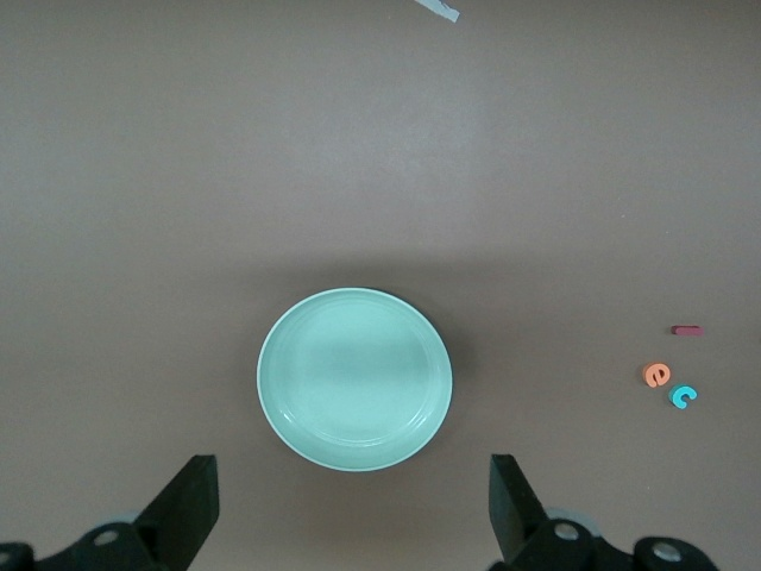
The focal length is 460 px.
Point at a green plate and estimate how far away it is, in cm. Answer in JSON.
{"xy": [354, 371], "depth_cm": 48.2}
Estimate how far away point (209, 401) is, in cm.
49.7
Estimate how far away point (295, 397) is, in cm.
48.6
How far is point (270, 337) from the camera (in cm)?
45.5
